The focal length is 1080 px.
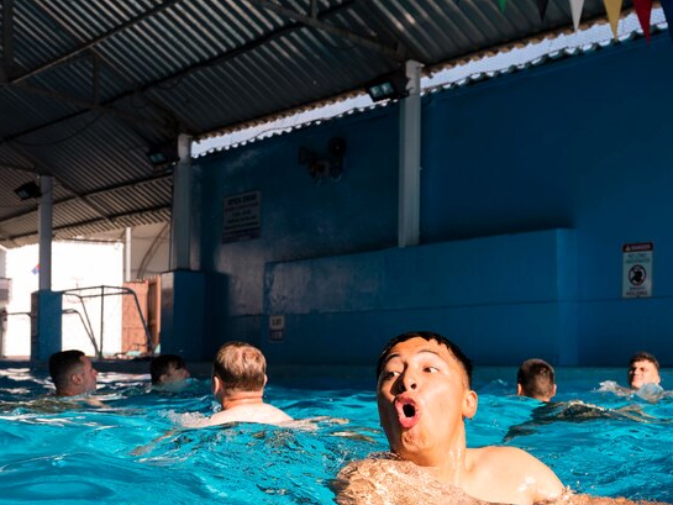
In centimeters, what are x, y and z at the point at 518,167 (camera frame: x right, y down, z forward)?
(233, -110, 1380)

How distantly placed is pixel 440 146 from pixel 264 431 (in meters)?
9.98

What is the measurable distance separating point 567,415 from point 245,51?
10998 mm

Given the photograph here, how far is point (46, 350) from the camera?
22464mm

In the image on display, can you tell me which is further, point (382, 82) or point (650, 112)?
point (382, 82)

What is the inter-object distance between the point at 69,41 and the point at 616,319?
1036cm

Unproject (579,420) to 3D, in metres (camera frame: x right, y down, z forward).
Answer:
(1.49, 1.03, 6.55)

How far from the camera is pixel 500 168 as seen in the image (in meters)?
14.0

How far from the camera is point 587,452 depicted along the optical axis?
18.4ft

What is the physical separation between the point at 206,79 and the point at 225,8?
2.28m

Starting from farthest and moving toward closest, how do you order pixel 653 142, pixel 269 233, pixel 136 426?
pixel 269 233 → pixel 653 142 → pixel 136 426

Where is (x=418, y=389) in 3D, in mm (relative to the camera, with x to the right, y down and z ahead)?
(226, 380, 2991)

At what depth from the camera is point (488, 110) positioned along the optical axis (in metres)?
14.2

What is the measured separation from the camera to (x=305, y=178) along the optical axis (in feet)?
57.5

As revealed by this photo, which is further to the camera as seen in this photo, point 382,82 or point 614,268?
point 382,82

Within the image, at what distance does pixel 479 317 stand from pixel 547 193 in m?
1.78

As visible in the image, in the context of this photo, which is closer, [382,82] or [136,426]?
[136,426]

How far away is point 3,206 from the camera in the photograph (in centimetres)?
2785

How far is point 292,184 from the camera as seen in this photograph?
58.7 feet

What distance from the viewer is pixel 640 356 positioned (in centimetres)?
843

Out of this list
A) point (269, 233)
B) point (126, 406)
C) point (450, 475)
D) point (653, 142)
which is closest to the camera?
point (450, 475)

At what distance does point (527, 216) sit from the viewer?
13.6 m

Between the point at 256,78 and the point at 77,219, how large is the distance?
10.2 metres
